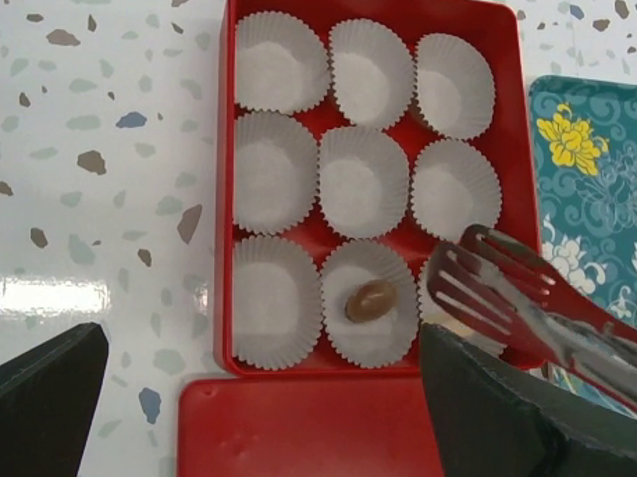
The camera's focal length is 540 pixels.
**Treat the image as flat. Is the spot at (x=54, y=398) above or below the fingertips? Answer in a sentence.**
The spot at (x=54, y=398) appears below the fingertips in the image.

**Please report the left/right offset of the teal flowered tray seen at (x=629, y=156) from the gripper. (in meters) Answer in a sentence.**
The arm's lateral step to align the jaws with the teal flowered tray seen at (x=629, y=156) is 0.293 m right.

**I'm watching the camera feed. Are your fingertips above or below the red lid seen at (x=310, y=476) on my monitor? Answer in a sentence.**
In the picture, the fingertips are above the red lid seen at (x=310, y=476).

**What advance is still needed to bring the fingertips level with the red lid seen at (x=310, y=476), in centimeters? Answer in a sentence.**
Ignoring sideways offset, the red lid seen at (x=310, y=476) is ahead of the fingertips along the approach axis by 3.9 cm.

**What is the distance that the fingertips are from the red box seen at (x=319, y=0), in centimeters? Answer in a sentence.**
The gap between the jaw tips and the red box seen at (x=319, y=0) is about 29.2 cm.

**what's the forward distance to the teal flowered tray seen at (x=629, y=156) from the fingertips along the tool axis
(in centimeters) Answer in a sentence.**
Along the gripper's pointing direction, the teal flowered tray seen at (x=629, y=156) lies ahead of the fingertips by 27.0 cm.

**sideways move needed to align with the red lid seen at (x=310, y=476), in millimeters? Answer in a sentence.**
Measured sideways from the fingers, the position of the red lid seen at (x=310, y=476) is 22 mm right.

